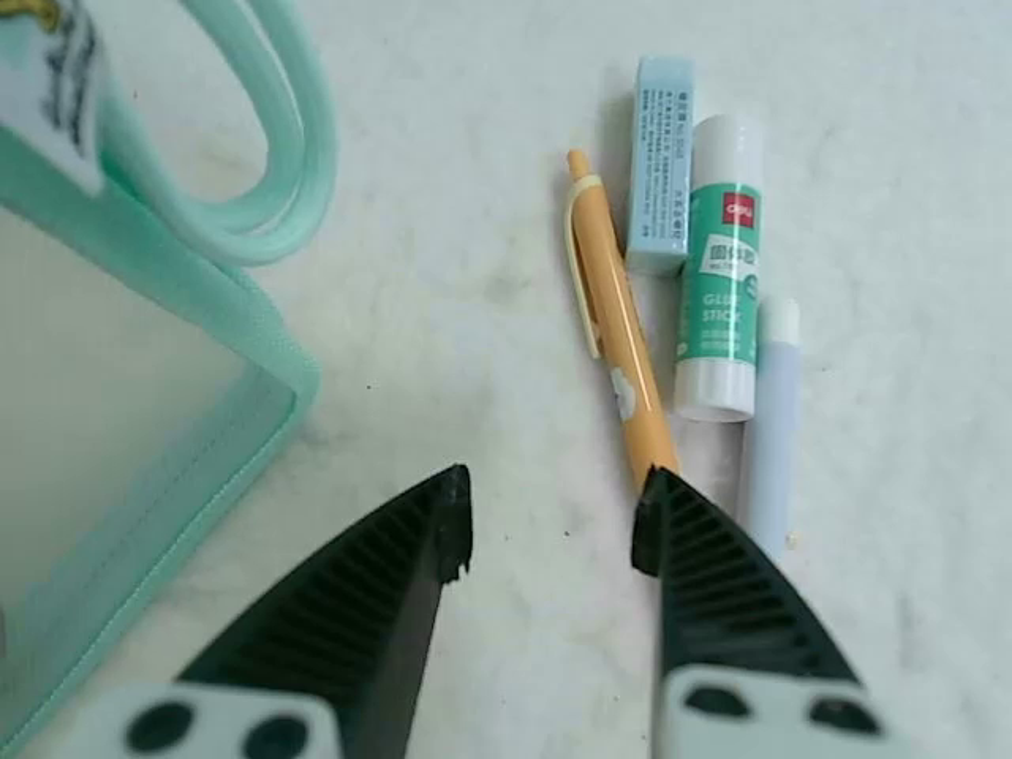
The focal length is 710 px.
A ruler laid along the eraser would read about 6.0 cm.
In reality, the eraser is 1.5 cm wide.
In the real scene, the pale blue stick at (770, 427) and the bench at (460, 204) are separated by 10.4 cm, point to point.
